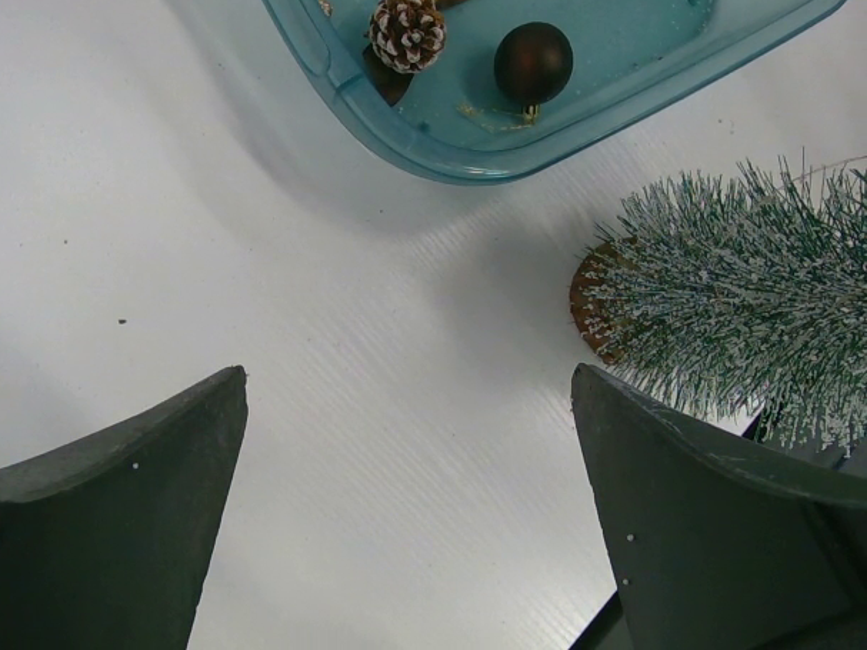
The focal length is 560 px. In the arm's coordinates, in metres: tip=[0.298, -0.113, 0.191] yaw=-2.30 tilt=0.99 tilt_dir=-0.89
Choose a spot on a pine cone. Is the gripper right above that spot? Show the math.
Pine cone: at (404, 25)
Going straight down, the gripper lands at: (338, 370)
Offset right in the picture ≈ 0.032 m
Offset up in the picture ≈ 0.191 m
Picture right, in the arm's axes = (cos(yaw), sin(yaw)) = (cos(-2.30), sin(-2.30)) = (-0.666, -0.746)
Picture up, in the arm's axes = (-sin(yaw), cos(yaw)) = (0.746, -0.666)
Move = offset right * picture right + offset up * picture up = 0.032 * (-0.666, -0.746) + 0.191 * (0.746, -0.666) = (0.121, -0.151) m
New position = tip + move = (0.298, -0.113) + (0.121, -0.151) = (0.419, -0.264) m
Distance to move = sqrt(0.121^2 + (-0.151)^2) = 0.193 m
Lined up (within 0.02 m)? 0.193 >= 0.02, so no
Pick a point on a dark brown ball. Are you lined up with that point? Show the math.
Dark brown ball: at (534, 57)
Going straight down, the gripper lands at: (338, 370)
Offset right in the picture ≈ 0.109 m
Offset up in the picture ≈ 0.180 m
Picture right, in the arm's axes = (cos(yaw), sin(yaw)) = (cos(-2.30), sin(-2.30)) = (-0.666, -0.746)
Picture up, in the arm's axes = (-sin(yaw), cos(yaw)) = (0.746, -0.666)
Move = offset right * picture right + offset up * picture up = 0.109 * (-0.666, -0.746) + 0.180 * (0.746, -0.666) = (0.062, -0.201) m
New position = tip + move = (0.298, -0.113) + (0.062, -0.201) = (0.360, -0.314) m
Distance to move = sqrt(0.062^2 + (-0.201)^2) = 0.210 m
Lined up (within 0.02 m)? 0.210 >= 0.02, so no
